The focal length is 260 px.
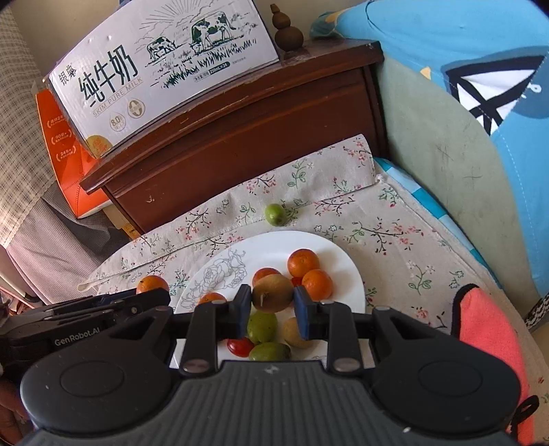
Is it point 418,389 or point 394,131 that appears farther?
point 394,131

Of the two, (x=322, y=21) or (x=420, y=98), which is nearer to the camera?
(x=420, y=98)

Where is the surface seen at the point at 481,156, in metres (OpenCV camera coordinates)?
(0.178, -0.064, 0.155)

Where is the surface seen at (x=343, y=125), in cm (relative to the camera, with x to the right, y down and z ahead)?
(10.3, -15.1, 33.4)

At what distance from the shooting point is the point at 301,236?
0.290 m

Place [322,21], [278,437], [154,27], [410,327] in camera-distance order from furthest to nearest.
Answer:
[322,21]
[154,27]
[410,327]
[278,437]

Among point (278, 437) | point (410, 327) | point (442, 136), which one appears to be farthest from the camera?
point (442, 136)

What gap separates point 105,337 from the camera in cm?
6.0

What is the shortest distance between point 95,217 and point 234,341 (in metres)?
0.514

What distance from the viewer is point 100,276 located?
40.9 centimetres

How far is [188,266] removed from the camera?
13.68 inches

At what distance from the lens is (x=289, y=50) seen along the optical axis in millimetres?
404

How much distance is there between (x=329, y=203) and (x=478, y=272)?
0.700 ft

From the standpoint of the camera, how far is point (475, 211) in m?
0.194

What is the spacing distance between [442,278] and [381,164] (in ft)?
0.637

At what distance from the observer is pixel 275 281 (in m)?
0.139

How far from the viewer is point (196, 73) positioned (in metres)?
0.305

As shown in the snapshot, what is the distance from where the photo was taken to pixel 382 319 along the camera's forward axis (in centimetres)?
8.0

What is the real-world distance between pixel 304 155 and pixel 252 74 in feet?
0.456

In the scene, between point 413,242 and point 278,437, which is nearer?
point 278,437

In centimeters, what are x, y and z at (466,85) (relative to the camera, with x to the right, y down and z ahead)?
(15.5, -11.6, 13.2)

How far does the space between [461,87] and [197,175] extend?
1.140 ft

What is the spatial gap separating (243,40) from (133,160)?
23.0 centimetres
